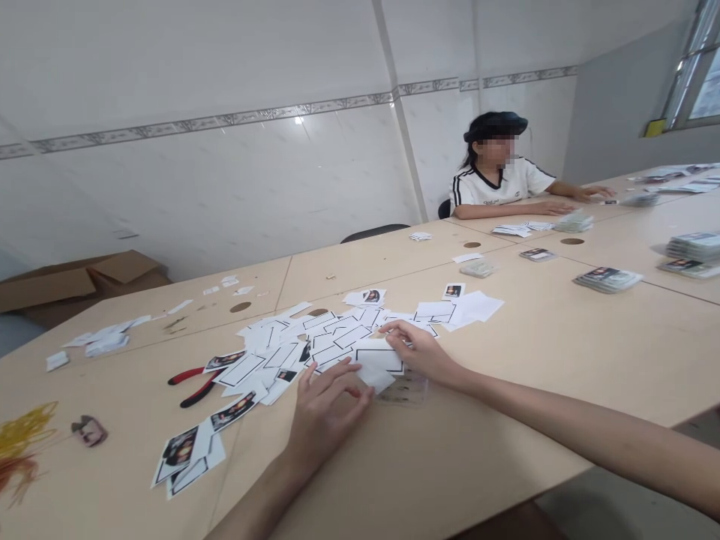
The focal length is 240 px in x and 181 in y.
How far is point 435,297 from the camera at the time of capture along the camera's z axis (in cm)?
48.5

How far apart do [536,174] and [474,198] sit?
0.360 metres

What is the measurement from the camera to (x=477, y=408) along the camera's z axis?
0.818 ft

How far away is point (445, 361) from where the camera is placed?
0.262 metres

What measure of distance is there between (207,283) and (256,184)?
4.116 feet

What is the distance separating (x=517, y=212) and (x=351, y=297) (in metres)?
0.783

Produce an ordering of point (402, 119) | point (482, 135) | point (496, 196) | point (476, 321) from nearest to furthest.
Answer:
point (476, 321)
point (482, 135)
point (496, 196)
point (402, 119)

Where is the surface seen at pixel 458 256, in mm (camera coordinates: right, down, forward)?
(288, -51, 651)

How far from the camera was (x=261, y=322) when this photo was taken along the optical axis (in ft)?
1.964

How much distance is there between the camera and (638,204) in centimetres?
64.8

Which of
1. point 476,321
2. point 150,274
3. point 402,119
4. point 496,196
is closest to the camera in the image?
point 476,321

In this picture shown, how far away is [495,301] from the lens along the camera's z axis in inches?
16.57

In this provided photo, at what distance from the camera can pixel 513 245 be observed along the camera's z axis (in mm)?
623

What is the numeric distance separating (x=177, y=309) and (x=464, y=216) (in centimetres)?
111.0

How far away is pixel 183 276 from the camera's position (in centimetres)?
230.7

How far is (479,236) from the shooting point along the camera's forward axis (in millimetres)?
750

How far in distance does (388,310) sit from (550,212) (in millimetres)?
825

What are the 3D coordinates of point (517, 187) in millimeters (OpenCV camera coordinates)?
(770, -538, 1041)

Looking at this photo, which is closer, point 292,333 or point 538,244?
point 292,333

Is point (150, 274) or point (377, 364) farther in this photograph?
point (150, 274)

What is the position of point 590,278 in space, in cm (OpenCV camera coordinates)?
(43.0, 2.2, 37.2)

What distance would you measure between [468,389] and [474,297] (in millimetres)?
259

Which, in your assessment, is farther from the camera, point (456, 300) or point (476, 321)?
point (456, 300)
